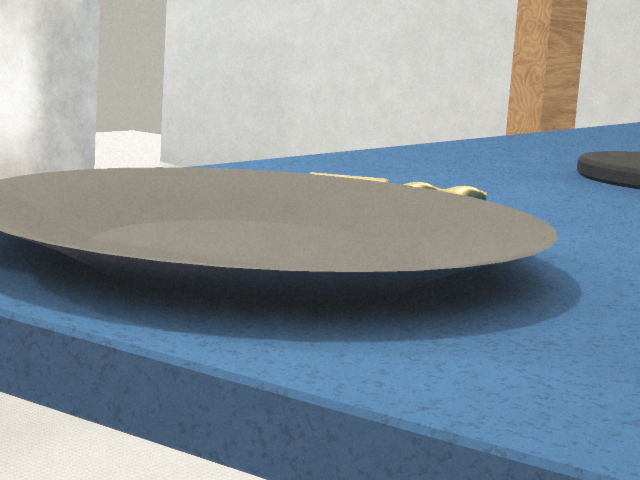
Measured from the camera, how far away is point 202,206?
2.070 ft

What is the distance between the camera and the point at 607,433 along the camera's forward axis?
34.8 cm

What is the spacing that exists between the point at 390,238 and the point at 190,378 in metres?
0.225

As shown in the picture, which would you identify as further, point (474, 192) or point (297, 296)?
point (474, 192)

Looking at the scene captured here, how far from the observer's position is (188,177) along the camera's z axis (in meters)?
0.654

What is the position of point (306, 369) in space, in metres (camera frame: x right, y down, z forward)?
(-0.004, 0.040, 0.391)

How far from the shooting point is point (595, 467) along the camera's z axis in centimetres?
32.1

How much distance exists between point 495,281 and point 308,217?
0.408ft

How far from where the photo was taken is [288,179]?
2.181ft

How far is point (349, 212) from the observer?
633 millimetres

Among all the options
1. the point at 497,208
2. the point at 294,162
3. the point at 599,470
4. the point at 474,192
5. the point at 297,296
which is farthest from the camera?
the point at 294,162

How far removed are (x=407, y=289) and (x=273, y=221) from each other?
0.135 meters

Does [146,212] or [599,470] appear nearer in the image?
[599,470]

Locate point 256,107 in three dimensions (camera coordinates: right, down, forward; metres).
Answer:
(-0.254, -0.530, 5.073)

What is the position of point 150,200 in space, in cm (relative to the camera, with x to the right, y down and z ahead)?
(-8.3, -1.9, 62.4)

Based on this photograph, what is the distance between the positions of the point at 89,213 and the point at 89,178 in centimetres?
4.2

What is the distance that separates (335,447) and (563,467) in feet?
0.228

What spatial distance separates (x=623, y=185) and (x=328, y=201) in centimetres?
31.6

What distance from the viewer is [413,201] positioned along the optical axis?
633 mm

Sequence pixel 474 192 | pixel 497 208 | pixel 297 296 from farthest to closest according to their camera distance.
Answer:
pixel 474 192 > pixel 497 208 > pixel 297 296

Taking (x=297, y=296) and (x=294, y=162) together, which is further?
(x=294, y=162)

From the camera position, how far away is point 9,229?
488 millimetres

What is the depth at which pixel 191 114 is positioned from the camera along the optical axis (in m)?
5.468
